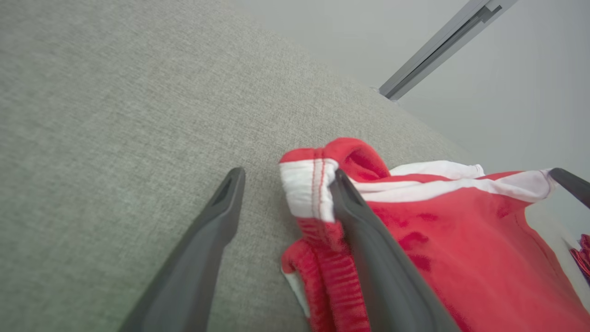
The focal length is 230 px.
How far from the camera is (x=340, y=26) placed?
0.469m

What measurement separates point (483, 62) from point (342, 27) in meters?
0.311

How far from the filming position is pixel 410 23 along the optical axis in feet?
1.443

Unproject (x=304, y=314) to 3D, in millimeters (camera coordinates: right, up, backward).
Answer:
(5, -69, -100)

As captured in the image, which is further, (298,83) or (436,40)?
(436,40)

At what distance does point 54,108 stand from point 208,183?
7.5 centimetres

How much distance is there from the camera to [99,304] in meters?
0.073

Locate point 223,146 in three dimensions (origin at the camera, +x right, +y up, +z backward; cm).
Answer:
(-3.9, 0.8, -12.4)

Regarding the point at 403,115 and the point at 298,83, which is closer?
the point at 298,83

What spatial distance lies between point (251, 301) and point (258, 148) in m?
0.077

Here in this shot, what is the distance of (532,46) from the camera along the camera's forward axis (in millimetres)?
421

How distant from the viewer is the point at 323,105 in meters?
0.190

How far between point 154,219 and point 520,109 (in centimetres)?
75.2

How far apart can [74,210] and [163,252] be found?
36mm

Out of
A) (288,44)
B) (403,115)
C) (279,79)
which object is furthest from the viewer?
(403,115)

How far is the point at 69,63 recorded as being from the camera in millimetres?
109

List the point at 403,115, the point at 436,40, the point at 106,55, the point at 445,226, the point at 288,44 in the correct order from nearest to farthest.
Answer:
1. the point at 106,55
2. the point at 445,226
3. the point at 288,44
4. the point at 403,115
5. the point at 436,40

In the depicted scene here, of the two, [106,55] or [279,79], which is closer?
[106,55]

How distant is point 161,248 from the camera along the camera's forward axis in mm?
88

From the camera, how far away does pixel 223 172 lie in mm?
116

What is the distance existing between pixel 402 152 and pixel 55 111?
9.29 inches

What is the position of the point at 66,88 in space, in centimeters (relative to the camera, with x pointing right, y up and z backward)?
(-10.8, 3.4, -10.2)

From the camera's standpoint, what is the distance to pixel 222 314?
87 mm
